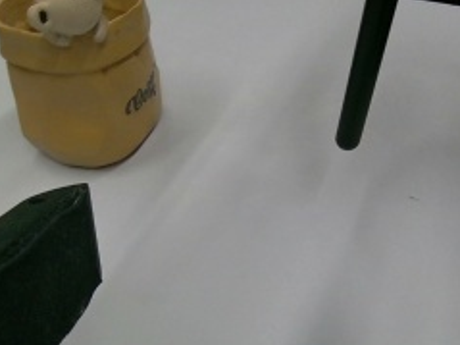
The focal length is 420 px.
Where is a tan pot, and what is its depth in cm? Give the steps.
Position in the image: (87, 83)
Edges: (11, 87), (153, 58)
Span in pixels = √((153 - 11)² + (87 - 58)²) = 145 px
Real span ≈ 7.3 cm
Depth = focal length · real span / span in pixels = 420 · 7.3 / 145 = 21.1 cm
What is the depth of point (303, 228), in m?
0.218
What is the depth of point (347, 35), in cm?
36.8
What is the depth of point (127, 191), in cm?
23.0
